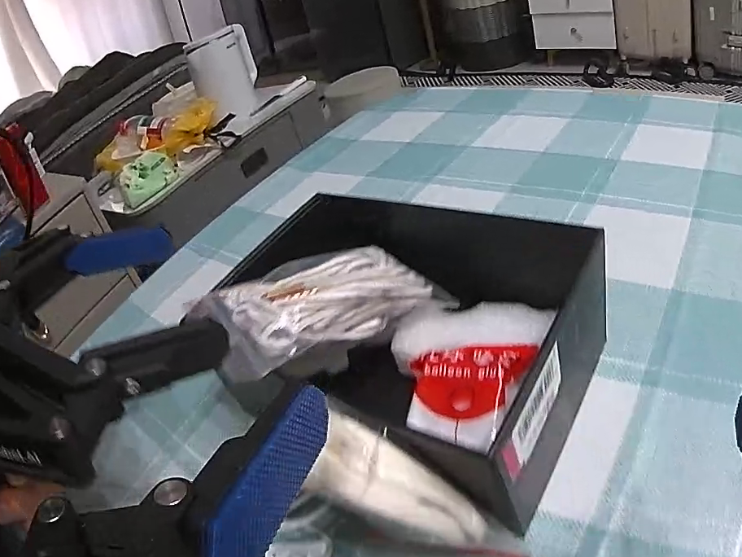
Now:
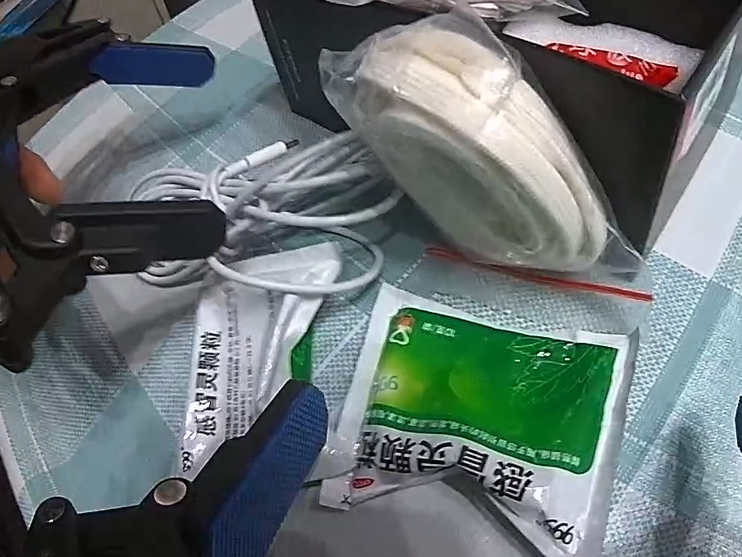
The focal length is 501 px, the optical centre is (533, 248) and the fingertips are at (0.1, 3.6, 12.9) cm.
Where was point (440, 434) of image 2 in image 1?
out of view
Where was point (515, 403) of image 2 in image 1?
out of view
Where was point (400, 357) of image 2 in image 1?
out of view
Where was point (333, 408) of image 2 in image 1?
out of view
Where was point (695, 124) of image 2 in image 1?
[528, 438]
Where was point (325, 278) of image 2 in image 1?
out of view
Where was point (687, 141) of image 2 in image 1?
[523, 455]
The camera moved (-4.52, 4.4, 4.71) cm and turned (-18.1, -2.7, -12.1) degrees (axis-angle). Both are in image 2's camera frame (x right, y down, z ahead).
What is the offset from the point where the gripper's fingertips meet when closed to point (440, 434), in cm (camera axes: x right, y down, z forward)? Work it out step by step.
Match in image 1: out of view, so can't triangulate
Estimated depth ≈ 11.7 cm
Right of the camera ≈ -2.3 cm
Down from the camera ≈ 4.6 cm
Offset = (right, down, depth) - fingertips = (-2.3, 4.6, 11.7) - (0.1, 3.6, 12.9) = (-2.4, 1.0, -1.2) cm
Between the fingers? maybe
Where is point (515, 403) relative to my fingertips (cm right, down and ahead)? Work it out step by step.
Match in image 1: out of view, so can't triangulate
Estimated depth ≈ 12.6 cm
Right of the camera = (x - centre x) * depth / focal length = (515 - 533) * 12.6 / 501 = -0.5 cm
Down from the camera = (y - centre y) * depth / focal length = (403 - 248) * 12.6 / 501 = 3.9 cm
Offset = (right, down, depth) - fingertips = (-0.5, 3.9, 12.6) - (0.1, 3.6, 12.9) = (-0.6, 0.3, -0.3) cm
Between the fingers? yes
